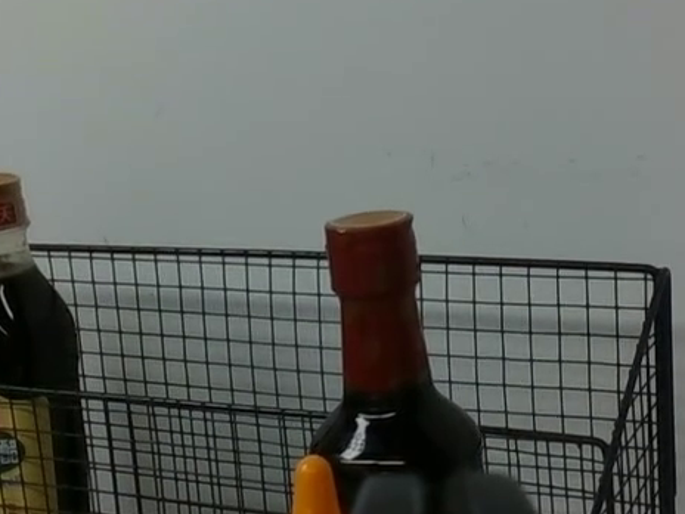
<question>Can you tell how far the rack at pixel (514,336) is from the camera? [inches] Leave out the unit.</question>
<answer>25</answer>
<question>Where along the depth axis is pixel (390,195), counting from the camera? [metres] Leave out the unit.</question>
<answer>0.64</answer>
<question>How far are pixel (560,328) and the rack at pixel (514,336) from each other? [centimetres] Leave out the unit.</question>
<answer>2</answer>
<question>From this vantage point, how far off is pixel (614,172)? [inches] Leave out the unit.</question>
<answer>23</answer>
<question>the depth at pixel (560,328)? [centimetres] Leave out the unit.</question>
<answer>63</answer>
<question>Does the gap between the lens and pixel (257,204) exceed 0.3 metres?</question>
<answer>Yes.</answer>
